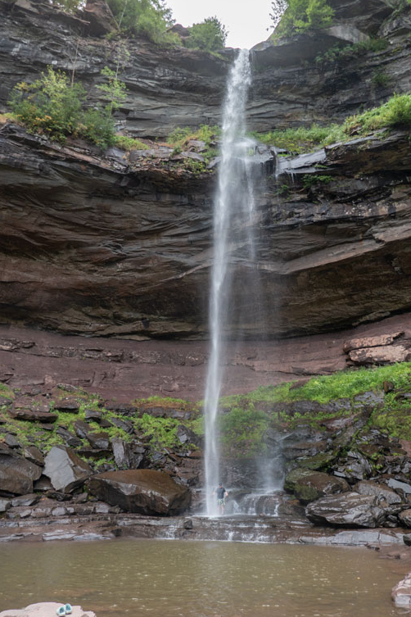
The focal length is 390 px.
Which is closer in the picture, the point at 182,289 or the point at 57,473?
the point at 57,473

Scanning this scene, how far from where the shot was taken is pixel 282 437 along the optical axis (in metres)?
13.2

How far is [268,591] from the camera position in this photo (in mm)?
4919

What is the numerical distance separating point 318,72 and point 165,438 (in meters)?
21.8

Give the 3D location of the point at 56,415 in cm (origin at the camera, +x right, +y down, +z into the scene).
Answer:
(-535, 385, 1413)

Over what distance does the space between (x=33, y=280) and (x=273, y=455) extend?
12.6m

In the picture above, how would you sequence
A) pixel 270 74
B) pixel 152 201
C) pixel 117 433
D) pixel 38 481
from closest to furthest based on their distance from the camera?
pixel 38 481 → pixel 117 433 → pixel 152 201 → pixel 270 74

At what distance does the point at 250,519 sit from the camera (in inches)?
379

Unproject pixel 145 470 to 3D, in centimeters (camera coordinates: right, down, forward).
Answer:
(-175, 472, 1146)

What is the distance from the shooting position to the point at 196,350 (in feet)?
67.5

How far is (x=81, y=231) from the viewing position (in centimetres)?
1704

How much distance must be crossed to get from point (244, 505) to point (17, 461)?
6.46 meters

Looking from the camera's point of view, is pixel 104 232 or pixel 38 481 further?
pixel 104 232

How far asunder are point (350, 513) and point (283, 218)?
11.8 meters

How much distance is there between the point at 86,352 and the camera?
62.9 feet

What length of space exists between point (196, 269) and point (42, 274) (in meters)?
6.98

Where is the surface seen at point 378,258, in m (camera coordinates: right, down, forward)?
(7.35, -2.13, 16.53)

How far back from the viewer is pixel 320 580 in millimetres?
5338

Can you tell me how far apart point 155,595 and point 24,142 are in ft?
50.6

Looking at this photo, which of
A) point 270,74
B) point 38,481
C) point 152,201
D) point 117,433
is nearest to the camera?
point 38,481

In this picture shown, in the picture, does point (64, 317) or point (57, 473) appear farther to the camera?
point (64, 317)

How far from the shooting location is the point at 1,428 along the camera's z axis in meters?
12.1

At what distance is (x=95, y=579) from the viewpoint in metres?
5.37
